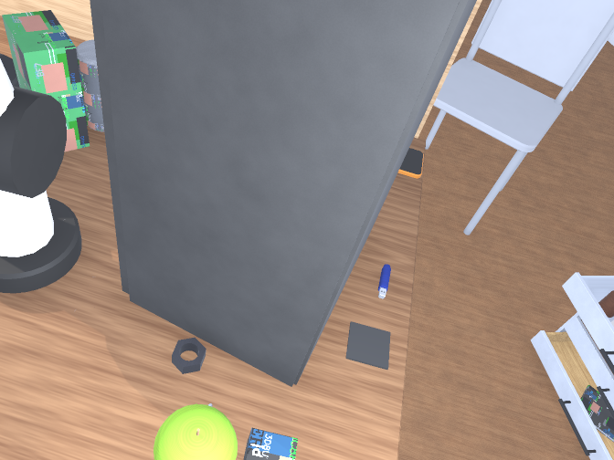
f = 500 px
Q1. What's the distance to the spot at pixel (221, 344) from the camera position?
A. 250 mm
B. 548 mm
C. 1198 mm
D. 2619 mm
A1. B. 548 mm

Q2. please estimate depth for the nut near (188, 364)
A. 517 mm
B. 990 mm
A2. A. 517 mm

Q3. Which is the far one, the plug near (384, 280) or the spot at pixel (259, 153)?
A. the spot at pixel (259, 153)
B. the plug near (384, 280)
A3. B. the plug near (384, 280)

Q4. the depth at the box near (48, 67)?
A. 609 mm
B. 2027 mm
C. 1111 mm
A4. A. 609 mm

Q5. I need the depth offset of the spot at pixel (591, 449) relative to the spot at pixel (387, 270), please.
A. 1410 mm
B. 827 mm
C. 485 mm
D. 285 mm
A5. B. 827 mm

